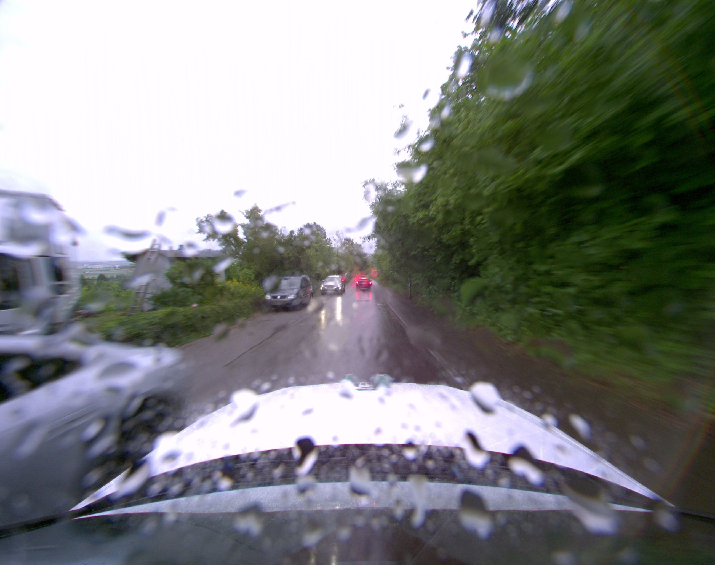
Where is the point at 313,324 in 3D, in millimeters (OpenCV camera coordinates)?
(-1617, 1408, 8848)

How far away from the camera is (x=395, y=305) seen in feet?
43.6

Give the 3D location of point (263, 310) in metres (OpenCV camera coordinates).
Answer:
(-4.87, 1.45, 13.20)

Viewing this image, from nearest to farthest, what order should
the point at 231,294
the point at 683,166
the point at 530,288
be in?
the point at 683,166, the point at 530,288, the point at 231,294

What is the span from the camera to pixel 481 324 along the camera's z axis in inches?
274

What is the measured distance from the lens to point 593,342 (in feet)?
12.4

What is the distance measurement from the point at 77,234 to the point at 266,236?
39.5ft

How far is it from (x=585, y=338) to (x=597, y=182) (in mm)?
2331

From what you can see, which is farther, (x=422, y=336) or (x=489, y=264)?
(x=422, y=336)

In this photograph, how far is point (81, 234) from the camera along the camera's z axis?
5.70 meters

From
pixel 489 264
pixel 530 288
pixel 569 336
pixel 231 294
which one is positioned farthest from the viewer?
pixel 231 294

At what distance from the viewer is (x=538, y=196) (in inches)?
200

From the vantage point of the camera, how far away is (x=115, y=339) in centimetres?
208

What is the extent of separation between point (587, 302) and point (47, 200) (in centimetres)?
1078

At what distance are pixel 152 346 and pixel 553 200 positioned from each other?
5953 millimetres

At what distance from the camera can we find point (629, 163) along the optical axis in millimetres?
2748

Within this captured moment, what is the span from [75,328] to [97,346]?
6.9 inches

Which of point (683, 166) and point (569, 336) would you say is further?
point (569, 336)

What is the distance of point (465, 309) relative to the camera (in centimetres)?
802

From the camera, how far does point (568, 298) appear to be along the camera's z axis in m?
4.50

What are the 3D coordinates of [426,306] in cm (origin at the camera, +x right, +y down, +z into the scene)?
(296, 117, 1238)

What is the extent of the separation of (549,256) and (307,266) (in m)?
18.9

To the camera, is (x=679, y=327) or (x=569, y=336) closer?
(x=679, y=327)
